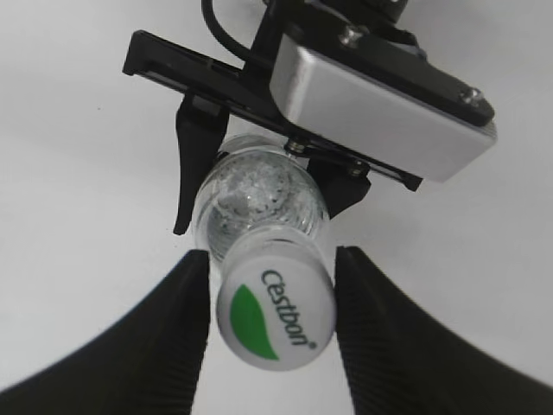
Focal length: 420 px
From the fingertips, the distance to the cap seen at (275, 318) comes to 0.6in.
